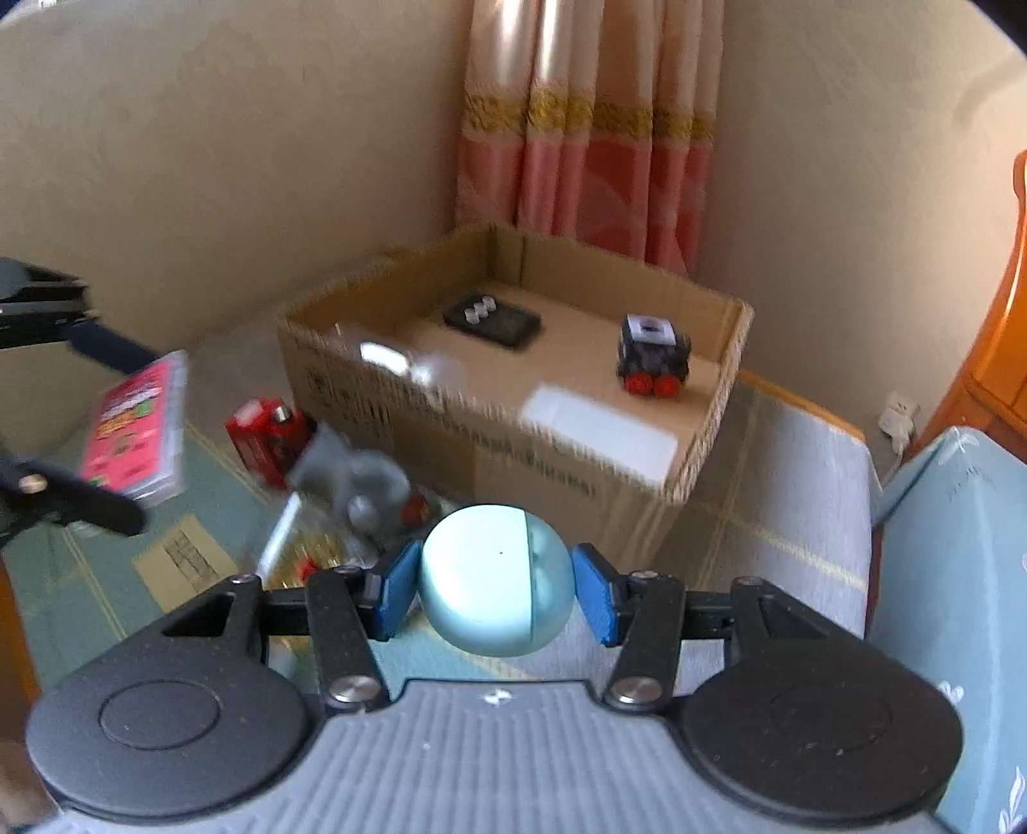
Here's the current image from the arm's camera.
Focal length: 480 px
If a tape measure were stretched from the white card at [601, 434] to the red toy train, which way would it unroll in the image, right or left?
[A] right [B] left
[B]
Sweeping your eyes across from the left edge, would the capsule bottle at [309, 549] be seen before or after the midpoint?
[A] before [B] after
[A]
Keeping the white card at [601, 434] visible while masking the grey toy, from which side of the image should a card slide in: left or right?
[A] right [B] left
[B]
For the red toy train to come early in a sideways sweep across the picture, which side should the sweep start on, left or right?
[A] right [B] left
[B]
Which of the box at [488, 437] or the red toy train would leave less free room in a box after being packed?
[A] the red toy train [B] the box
[B]
